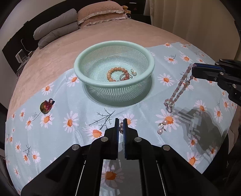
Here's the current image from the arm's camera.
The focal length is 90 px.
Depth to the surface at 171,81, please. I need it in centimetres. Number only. 25.9
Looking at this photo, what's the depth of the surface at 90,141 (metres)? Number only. 0.179
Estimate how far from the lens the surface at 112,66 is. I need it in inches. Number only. 12.1
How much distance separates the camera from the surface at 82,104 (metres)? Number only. 0.225
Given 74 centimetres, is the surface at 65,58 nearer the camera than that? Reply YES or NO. YES.
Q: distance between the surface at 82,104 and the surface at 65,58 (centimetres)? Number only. 31.6
